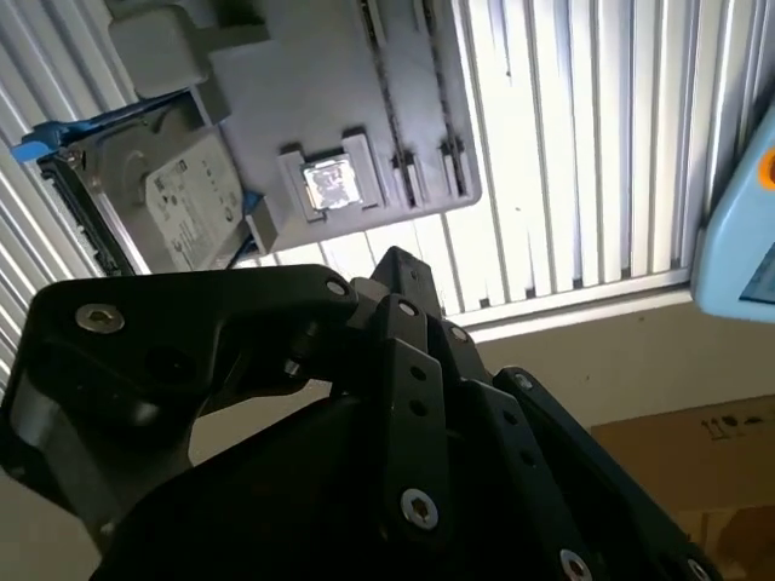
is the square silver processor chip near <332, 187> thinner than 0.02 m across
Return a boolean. False
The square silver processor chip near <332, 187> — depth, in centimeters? Roughly 34.4 cm.
